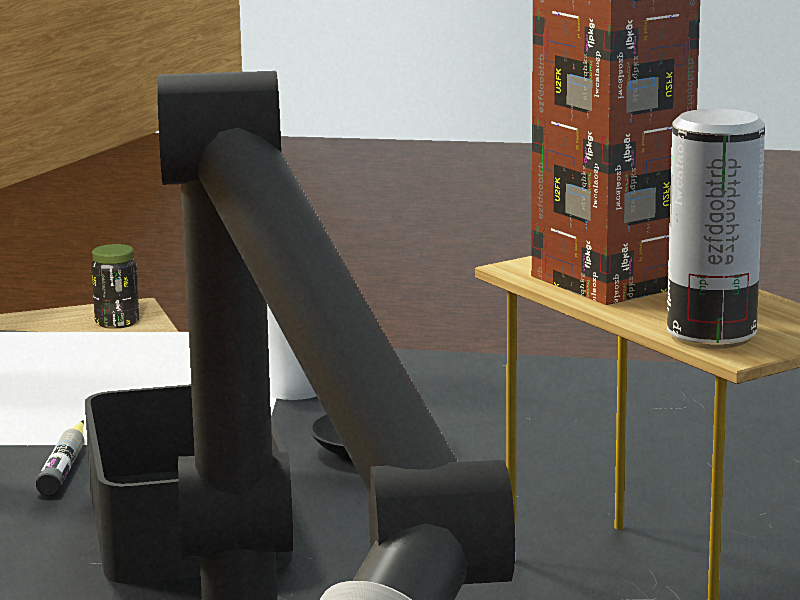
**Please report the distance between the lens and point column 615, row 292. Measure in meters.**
1.26 m

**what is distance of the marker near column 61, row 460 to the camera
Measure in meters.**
1.53 m

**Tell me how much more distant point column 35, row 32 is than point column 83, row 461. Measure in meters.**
4.22 m

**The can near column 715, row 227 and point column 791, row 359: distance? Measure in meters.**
0.09 m

